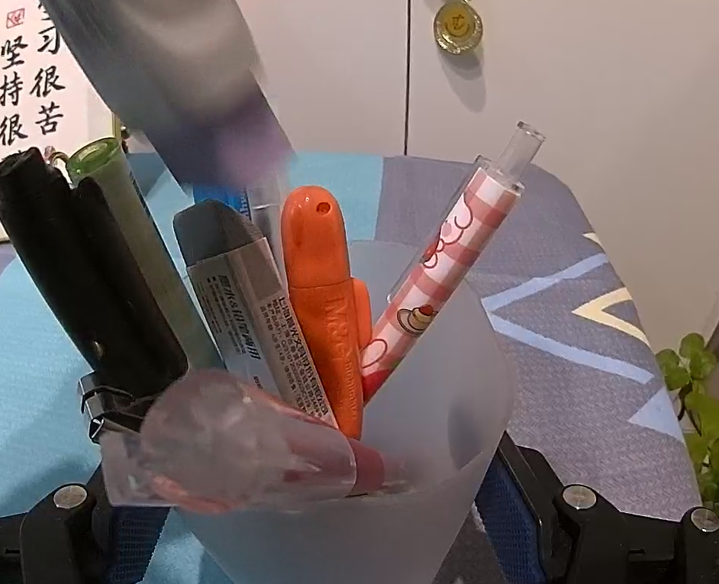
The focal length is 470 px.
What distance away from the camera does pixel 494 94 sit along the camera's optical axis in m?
0.504

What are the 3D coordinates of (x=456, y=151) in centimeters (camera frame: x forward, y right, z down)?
(55.8, 12.1, -17.3)

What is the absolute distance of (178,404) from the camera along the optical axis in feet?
0.205

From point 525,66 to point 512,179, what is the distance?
483mm

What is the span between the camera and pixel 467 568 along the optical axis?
135mm

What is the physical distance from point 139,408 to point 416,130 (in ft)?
1.792

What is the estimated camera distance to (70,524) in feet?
0.202

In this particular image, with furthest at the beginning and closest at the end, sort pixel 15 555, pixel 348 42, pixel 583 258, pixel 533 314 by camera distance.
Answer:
pixel 348 42, pixel 583 258, pixel 533 314, pixel 15 555

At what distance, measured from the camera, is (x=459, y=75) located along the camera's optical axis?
0.500m

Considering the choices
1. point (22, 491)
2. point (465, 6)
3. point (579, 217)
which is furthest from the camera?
point (465, 6)

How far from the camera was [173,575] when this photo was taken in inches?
5.04

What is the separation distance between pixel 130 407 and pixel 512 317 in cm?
20.8

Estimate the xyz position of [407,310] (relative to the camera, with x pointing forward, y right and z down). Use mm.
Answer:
(97, 10, 4)

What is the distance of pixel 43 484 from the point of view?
0.148 meters

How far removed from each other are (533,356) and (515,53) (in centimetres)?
40.6

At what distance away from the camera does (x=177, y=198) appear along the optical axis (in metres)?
0.344

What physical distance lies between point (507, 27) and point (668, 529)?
0.526 m

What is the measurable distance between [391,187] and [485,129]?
24.6 cm

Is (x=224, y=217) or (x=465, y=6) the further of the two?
(x=465, y=6)

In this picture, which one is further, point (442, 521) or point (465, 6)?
point (465, 6)

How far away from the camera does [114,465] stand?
0.059 m

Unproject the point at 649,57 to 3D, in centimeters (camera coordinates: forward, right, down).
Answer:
(42.4, 34.4, -26.7)
